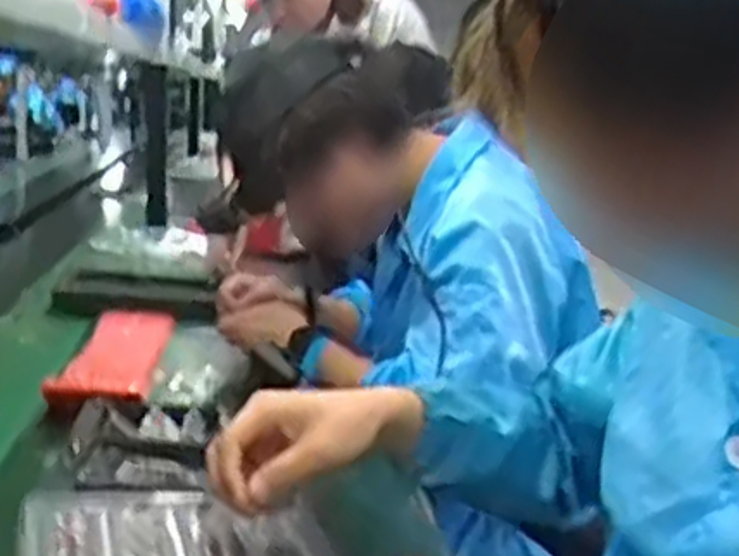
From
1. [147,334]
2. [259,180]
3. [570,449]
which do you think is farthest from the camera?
[147,334]

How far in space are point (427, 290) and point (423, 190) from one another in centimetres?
11.3

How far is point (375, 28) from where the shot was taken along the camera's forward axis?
2270mm

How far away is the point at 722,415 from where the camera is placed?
73.1 centimetres

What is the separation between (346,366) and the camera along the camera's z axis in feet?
4.035

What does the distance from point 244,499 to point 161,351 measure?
823 millimetres

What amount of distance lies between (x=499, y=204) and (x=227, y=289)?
0.431 meters

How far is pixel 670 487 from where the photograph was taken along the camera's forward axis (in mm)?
755

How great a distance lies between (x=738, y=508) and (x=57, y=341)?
114.0cm

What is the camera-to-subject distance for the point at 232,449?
2.580 feet

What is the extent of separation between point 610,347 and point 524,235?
0.353 metres

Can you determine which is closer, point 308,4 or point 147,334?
point 147,334

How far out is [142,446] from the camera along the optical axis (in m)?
0.998

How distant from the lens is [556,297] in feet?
4.178

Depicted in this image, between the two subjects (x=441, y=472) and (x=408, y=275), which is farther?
(x=408, y=275)

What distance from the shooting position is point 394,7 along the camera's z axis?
2205 millimetres

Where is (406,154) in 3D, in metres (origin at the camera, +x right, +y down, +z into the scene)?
(0.044, -0.146, 1.303)

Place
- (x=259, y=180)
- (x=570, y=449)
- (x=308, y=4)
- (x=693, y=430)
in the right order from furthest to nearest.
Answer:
(x=308, y=4)
(x=259, y=180)
(x=570, y=449)
(x=693, y=430)

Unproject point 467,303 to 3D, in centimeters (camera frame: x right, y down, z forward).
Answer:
(10.7, 2.7, 121.3)

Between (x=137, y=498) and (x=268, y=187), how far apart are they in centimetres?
55.1

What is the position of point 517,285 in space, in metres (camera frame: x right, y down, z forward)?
(0.164, 0.009, 1.228)

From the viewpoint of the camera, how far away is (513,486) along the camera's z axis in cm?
96.3

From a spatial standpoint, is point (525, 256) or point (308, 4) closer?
point (525, 256)
